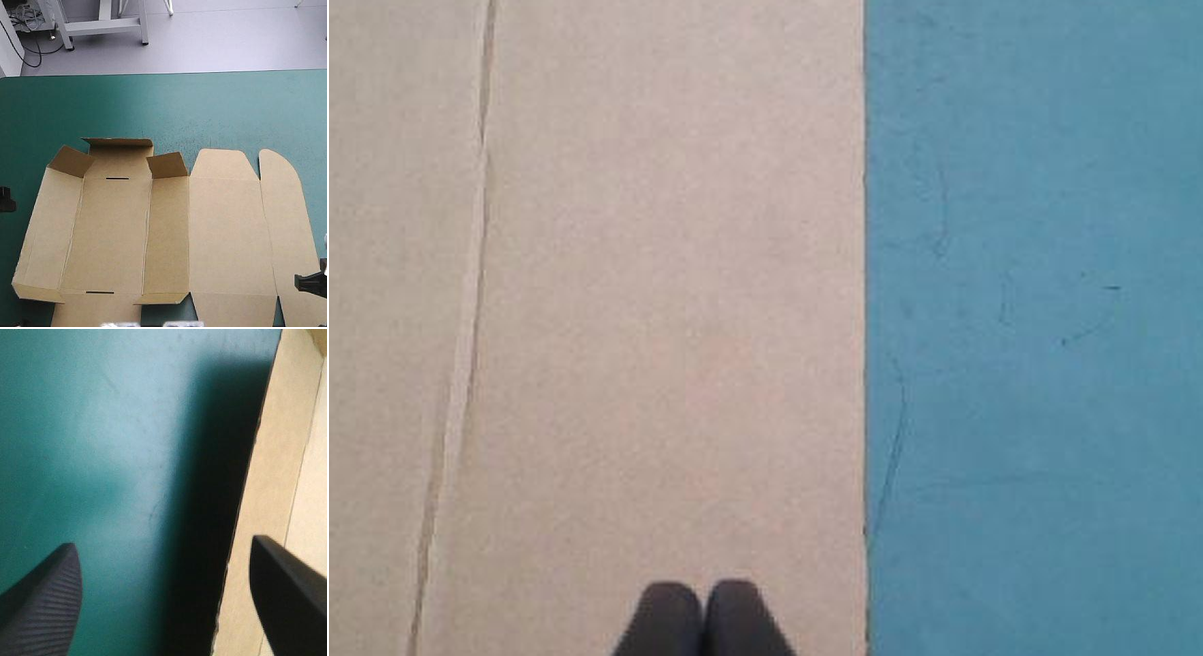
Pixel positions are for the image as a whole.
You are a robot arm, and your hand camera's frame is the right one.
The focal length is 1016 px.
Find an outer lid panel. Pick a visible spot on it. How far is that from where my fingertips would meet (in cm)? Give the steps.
Where the fingertips would meet: at (695, 655), depth: about 12.2 cm
Outer lid panel: at (642, 311), depth: about 25.7 cm
Ahead = object depth - fingertip depth = 25.7 - 12.2 = 13.5 cm
Right of the fingertips: about -1.2 cm
Down from the fingertips: about -5.1 cm
Total distance = sqrt(ahead^2 + right^2 + down^2) = sqrt(13.5^2 + (-1.2)^2 + (-5.1)^2) = 14.5 cm
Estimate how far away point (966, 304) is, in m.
0.256
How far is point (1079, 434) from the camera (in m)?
0.245
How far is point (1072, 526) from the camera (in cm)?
23.9
